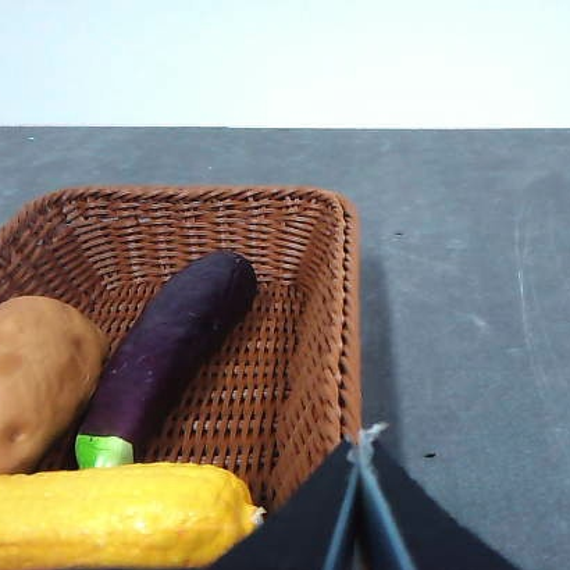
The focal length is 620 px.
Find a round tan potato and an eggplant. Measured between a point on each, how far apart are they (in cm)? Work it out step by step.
Round tan potato: pixel (4, 385), depth ≈ 23.0 cm
Eggplant: pixel (184, 326), depth ≈ 30.7 cm
Gap across the image ≈ 4.8 cm
Depth gap = 30.7 − 23.0 = 7.7 cm
Distance = √(gap across the image² + depth gap²) = √(4.8² + 7.7²) = 9.1 cm
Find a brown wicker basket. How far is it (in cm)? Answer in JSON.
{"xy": [270, 406], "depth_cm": 31.1}
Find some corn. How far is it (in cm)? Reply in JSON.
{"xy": [141, 515], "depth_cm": 19.9}
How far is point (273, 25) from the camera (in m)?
0.65
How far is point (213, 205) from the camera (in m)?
0.39
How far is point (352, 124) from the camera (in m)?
0.72
